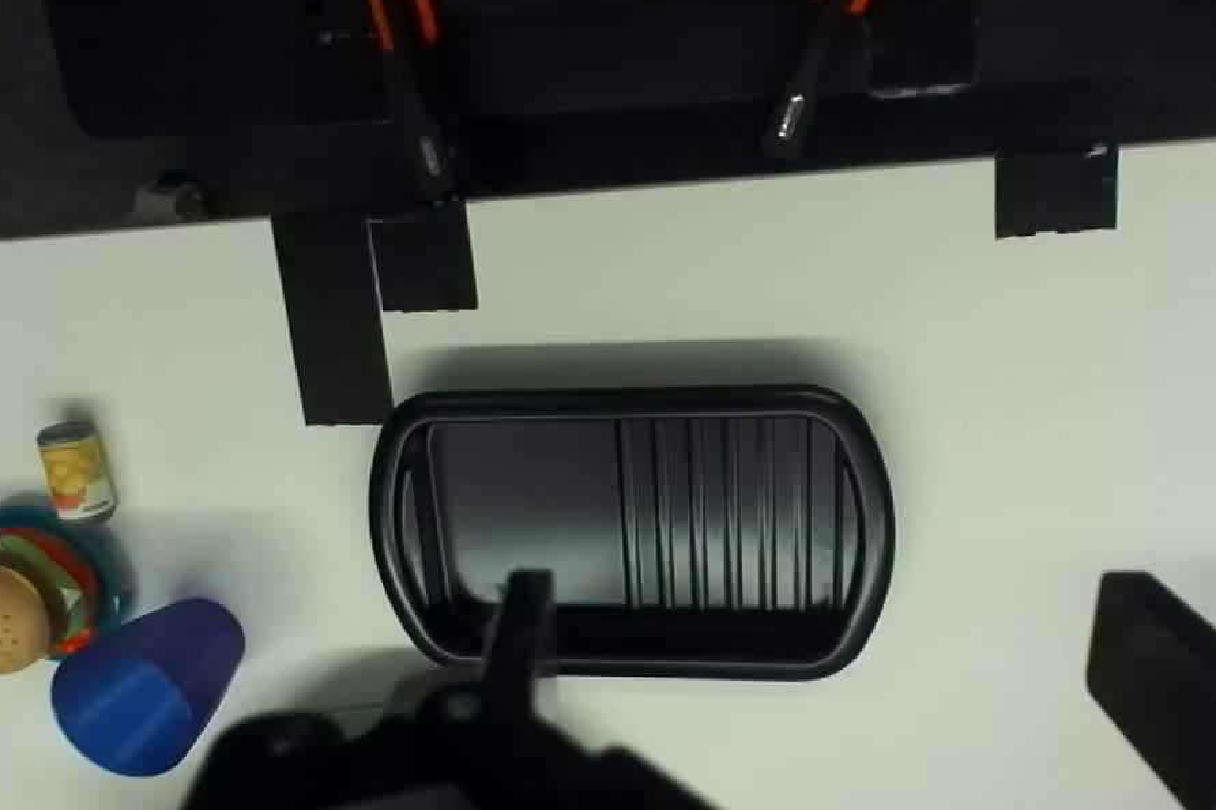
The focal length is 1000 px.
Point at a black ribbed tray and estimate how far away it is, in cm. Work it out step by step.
Position in the image: (697, 505)
Edges: (372, 532), (892, 532)
Apparent size = 892 - 372 = 520 px
Physical size ≈ 26.1 cm
Depth = focal length × physical size / apparent size = 1000 × 26.1 / 520 = 50.2 cm
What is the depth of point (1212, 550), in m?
0.478
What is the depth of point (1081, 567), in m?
0.491
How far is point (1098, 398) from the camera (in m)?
0.463
